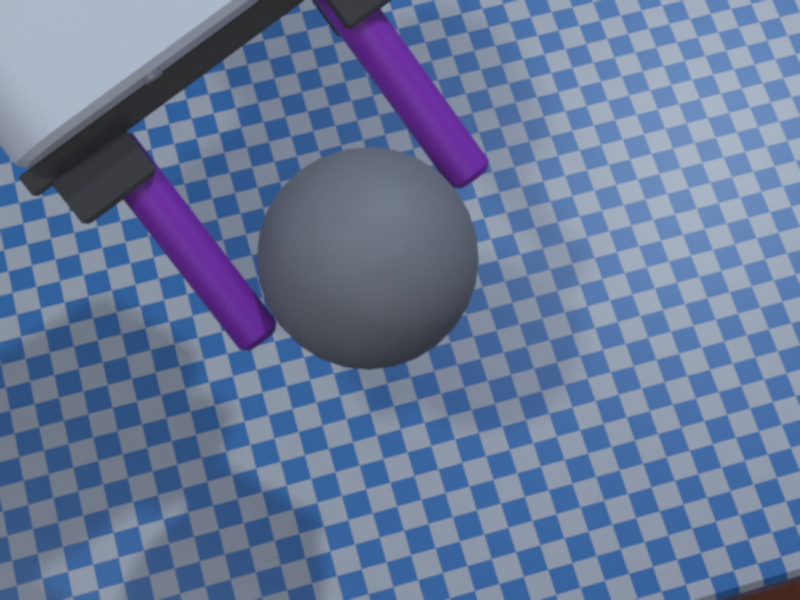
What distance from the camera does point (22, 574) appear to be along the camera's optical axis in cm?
43.4

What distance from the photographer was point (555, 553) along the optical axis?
0.439m

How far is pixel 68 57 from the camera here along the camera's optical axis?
0.999 feet

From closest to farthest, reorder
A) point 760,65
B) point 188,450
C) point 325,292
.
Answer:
point 325,292 → point 188,450 → point 760,65

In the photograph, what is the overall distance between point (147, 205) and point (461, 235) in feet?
0.252

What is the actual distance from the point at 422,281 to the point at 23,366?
0.191 m

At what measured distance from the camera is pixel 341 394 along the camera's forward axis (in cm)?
45.6

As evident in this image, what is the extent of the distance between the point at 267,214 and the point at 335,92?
0.542 ft

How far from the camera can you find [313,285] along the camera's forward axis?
0.323 metres

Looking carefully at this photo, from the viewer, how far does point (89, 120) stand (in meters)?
0.318

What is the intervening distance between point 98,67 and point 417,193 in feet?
0.262

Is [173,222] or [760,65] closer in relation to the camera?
[173,222]

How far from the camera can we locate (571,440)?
0.452 metres

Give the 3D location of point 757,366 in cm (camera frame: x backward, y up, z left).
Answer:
(-46.3, -2.3, -12.2)

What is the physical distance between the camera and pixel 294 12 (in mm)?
508

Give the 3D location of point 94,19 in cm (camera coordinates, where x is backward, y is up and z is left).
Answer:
(-30.5, 6.3, 6.9)

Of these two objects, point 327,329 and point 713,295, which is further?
point 713,295

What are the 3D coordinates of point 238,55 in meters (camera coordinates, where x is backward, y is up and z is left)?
(-0.501, 0.090, 0.060)

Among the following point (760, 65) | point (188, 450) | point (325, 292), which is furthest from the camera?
point (760, 65)

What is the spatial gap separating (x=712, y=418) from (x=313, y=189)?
19.2 cm

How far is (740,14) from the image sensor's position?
51.1cm

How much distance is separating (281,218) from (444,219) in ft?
0.130

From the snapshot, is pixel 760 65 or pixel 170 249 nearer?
pixel 170 249
